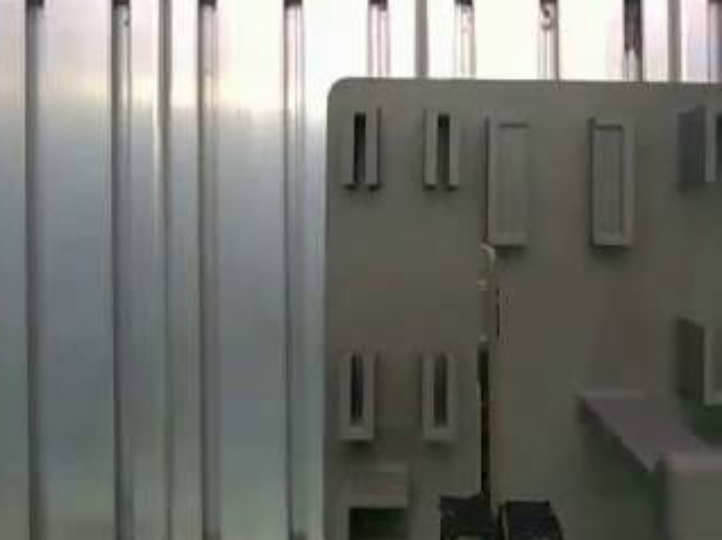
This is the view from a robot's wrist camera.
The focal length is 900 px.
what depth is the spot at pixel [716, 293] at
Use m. Roughly 0.403 meters.
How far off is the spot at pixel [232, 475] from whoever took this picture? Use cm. About 43.0 centimeters.
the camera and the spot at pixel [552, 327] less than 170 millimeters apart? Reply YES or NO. NO
